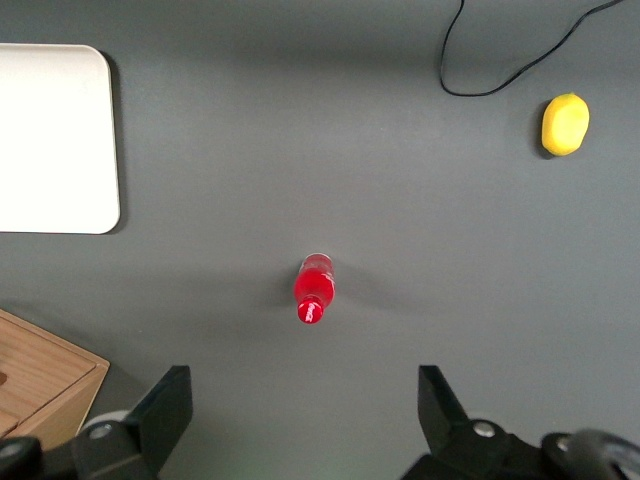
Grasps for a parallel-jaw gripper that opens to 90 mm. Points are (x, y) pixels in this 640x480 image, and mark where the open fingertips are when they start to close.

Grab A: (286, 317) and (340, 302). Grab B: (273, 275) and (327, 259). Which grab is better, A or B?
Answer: A

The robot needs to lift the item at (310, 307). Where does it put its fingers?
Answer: [[284, 305], [338, 298]]

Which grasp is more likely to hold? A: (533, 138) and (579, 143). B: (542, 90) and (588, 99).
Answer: A

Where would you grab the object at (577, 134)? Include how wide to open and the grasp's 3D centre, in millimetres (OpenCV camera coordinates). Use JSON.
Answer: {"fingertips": [[531, 116], [590, 117]], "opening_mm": 87, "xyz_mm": [344, -179, 556]}

